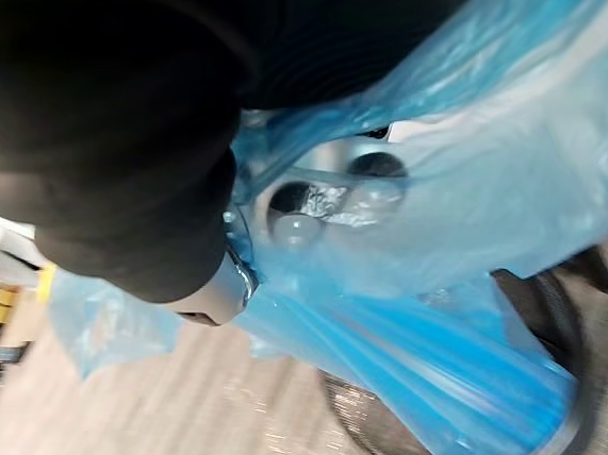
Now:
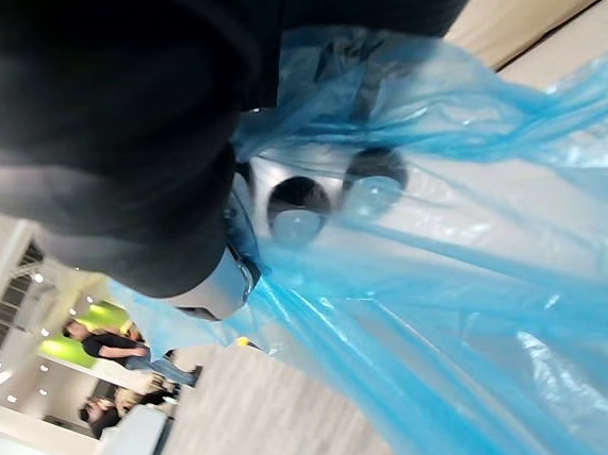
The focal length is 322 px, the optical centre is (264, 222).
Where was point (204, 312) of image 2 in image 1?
on the gripper
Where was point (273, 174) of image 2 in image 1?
moved
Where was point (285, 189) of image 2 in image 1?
moved
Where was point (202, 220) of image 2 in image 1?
on the gripper
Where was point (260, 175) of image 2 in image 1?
moved
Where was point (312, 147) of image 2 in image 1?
moved
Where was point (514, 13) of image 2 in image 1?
out of view
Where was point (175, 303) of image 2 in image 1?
on the gripper
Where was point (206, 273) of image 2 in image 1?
on the gripper
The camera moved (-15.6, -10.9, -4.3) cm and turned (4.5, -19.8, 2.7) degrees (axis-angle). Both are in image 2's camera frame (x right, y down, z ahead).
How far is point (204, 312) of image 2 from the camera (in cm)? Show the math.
Match in image 1: it moves with the camera, so can't triangulate
Depth by eye ≈ 9.9 cm
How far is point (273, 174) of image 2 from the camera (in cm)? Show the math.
Match in image 1: it moved, so can't triangulate
Depth by eye ≈ 10.6 cm
